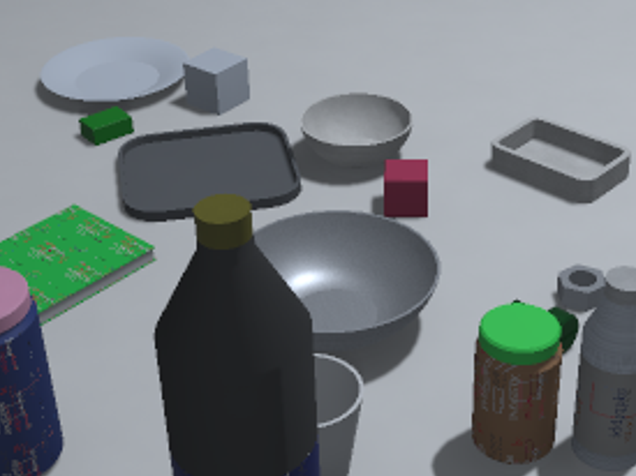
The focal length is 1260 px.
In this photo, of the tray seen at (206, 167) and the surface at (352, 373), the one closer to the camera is the surface at (352, 373).
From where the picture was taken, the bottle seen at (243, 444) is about 69 centimetres away.
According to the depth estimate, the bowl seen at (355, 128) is 136 centimetres from the camera.
